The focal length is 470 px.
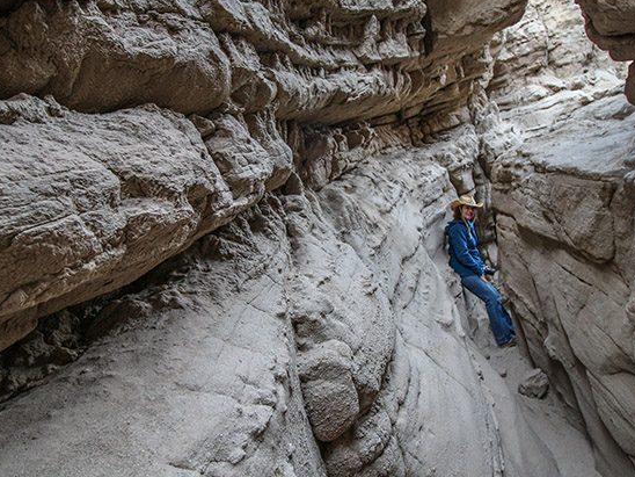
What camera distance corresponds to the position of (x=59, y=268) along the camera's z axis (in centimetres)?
203

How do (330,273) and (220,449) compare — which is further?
(330,273)

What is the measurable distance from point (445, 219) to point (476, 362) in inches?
152

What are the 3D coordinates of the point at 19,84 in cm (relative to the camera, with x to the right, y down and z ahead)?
(-153, -79, 235)

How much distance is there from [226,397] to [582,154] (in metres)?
5.29

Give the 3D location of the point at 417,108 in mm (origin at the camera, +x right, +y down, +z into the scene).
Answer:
(2358, -3066, 11046)

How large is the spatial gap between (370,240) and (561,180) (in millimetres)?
2482

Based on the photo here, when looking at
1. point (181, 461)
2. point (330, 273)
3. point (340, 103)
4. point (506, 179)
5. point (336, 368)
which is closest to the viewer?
point (181, 461)

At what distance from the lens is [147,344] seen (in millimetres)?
2829

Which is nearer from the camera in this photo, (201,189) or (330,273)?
(201,189)

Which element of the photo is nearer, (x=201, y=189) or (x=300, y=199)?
(x=201, y=189)

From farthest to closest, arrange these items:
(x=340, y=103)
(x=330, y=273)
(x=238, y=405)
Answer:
1. (x=340, y=103)
2. (x=330, y=273)
3. (x=238, y=405)

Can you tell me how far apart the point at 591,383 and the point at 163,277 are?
5.36m

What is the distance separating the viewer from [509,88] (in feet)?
45.5

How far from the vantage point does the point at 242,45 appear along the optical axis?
3.84 metres

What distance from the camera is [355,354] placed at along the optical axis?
400 cm

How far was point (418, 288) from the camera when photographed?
7.03m

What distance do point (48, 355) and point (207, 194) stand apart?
1.31 meters

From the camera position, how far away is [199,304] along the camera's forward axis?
128 inches

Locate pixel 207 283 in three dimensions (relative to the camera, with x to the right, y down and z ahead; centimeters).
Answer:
(-82, 34, 346)

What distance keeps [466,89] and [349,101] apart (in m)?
6.39

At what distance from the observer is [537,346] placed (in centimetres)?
778

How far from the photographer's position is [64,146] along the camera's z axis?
217 cm
